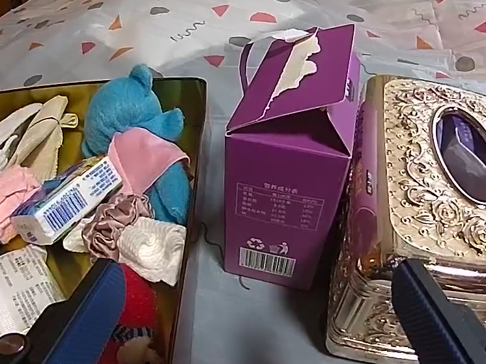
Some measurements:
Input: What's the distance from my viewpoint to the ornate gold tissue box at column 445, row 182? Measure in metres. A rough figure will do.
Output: Looks like 0.18 m.
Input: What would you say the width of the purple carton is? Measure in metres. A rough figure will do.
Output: About 0.06 m.
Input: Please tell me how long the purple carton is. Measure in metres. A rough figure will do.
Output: Estimated 0.15 m.
